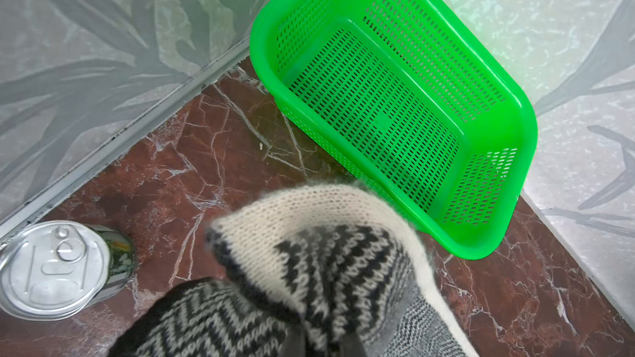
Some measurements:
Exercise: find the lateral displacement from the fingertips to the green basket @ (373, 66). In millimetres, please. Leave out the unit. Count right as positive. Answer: 81
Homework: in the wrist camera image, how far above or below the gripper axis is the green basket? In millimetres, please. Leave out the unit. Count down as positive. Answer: -77
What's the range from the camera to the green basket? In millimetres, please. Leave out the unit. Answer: 403
